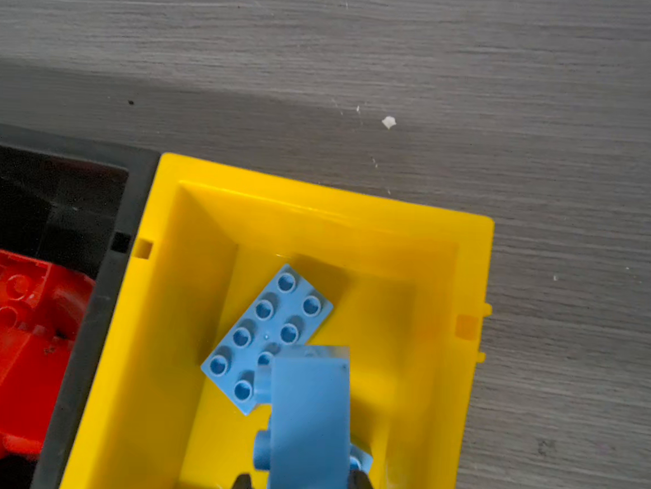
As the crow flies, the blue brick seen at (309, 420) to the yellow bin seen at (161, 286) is 79 millimetres.
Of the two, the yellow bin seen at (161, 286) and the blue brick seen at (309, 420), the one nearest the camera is the blue brick.
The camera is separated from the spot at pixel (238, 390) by 166 millimetres.
